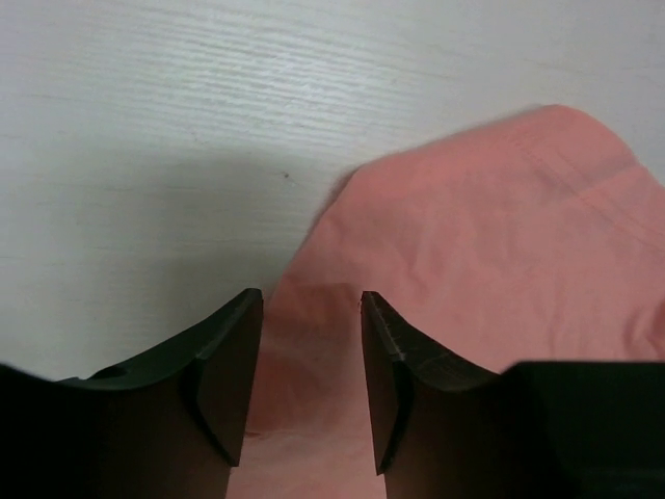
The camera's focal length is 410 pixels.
In this image, the spot at x=626, y=177 is behind the spot at x=330, y=175 by roughly 1.1 inches.
The 3D distance between the spot at x=399, y=209 and the spot at x=626, y=177 comes to 4.3 inches.
Checking the spot at x=399, y=209 against the spot at x=254, y=71, the farther from the camera turns out to be the spot at x=399, y=209.
